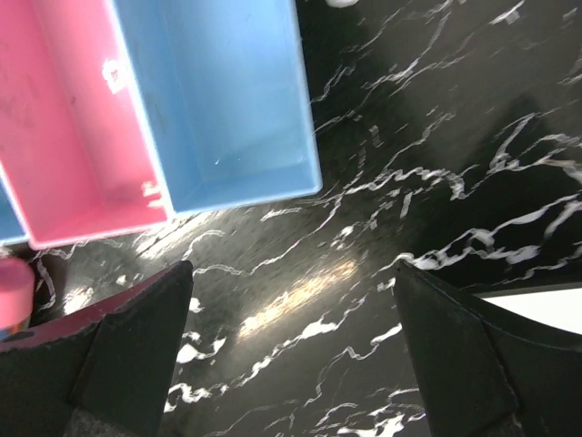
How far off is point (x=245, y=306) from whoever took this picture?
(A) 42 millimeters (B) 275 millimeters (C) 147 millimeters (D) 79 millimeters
(B) 275 millimeters

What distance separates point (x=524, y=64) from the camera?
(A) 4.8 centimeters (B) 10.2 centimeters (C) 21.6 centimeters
(C) 21.6 centimeters

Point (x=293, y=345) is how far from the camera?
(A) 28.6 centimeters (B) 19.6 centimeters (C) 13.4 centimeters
(A) 28.6 centimeters

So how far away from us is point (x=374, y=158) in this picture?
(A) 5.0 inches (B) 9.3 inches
(B) 9.3 inches

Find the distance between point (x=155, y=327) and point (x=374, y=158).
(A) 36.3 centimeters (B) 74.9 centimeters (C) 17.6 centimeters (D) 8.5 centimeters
(C) 17.6 centimeters

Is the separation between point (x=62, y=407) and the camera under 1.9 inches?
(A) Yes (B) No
(B) No

